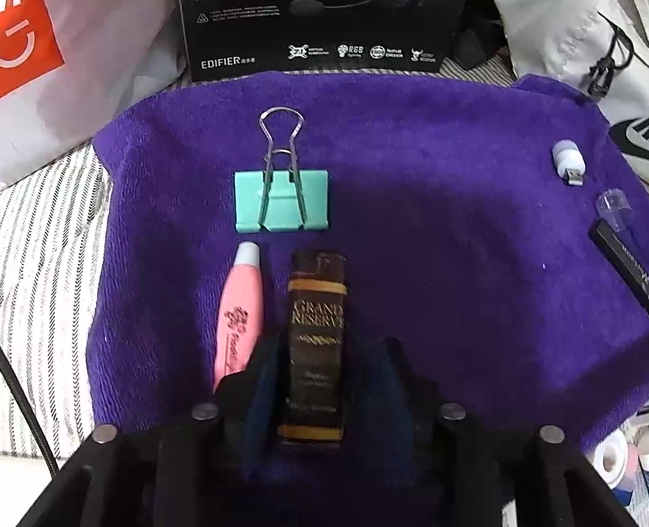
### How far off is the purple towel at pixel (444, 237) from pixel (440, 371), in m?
Between pixel (440, 371) and the purple towel at pixel (444, 237), the distance is 0.066m.

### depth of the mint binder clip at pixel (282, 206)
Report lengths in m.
Relative to the camera, the mint binder clip at pixel (282, 206) sits at a depth of 0.147m.

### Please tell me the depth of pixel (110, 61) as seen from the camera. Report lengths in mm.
From the viewpoint of this photo, pixel (110, 61) is 142mm away.

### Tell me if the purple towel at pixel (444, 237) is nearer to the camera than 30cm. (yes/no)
yes

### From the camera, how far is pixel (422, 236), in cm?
The depth of pixel (422, 236) is 15.9cm.

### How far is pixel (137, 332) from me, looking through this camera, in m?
Pixel (137, 332) has a depth from the camera of 0.099m.

